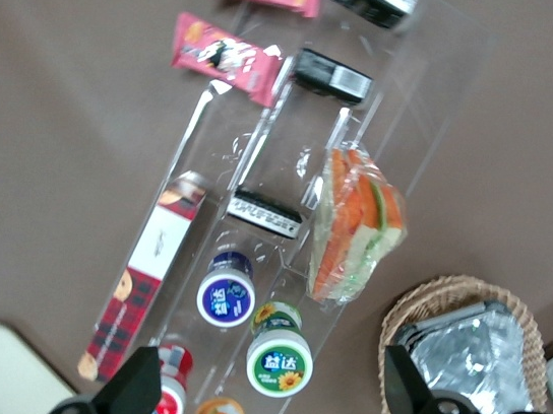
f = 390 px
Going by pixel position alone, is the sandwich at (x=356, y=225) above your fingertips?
yes
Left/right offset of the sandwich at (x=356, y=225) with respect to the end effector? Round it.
5 centimetres right
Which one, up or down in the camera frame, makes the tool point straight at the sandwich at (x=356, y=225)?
up
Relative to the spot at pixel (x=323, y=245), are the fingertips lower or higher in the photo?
lower
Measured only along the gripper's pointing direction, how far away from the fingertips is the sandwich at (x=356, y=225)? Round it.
~14 centimetres
